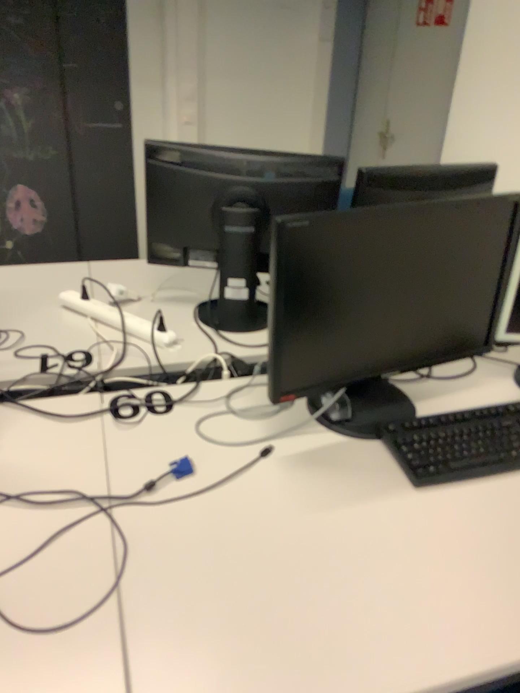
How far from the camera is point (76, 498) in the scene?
1006 millimetres

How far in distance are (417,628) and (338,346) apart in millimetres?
511

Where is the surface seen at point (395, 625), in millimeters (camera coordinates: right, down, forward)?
(196, 412, 813)

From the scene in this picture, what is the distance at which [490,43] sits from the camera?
222 centimetres

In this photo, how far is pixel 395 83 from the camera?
3.27 m

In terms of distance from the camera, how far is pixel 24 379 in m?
1.37

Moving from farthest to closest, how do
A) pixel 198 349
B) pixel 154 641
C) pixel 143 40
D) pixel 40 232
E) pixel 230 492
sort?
pixel 40 232, pixel 143 40, pixel 198 349, pixel 230 492, pixel 154 641

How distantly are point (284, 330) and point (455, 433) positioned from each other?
44cm

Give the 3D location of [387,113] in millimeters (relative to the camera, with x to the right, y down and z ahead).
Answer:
(765, -1343, 3371)

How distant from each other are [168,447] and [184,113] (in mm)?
3114

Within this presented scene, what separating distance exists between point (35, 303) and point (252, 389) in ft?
2.67

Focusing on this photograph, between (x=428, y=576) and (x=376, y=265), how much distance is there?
1.80ft

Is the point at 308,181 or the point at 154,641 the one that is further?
the point at 308,181

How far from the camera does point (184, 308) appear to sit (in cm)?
173

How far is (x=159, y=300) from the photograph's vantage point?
1772 millimetres

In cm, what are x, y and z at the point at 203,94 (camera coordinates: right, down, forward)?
(-37, -162, 375)

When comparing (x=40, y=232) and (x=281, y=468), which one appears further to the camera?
(x=40, y=232)

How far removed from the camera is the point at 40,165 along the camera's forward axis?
3689 millimetres

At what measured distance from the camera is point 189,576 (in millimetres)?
869

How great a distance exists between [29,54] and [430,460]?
3468 millimetres

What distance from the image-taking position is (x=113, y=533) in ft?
3.07

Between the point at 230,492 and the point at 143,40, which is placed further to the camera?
the point at 143,40

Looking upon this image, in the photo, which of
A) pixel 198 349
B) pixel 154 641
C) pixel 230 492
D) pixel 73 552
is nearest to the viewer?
pixel 154 641
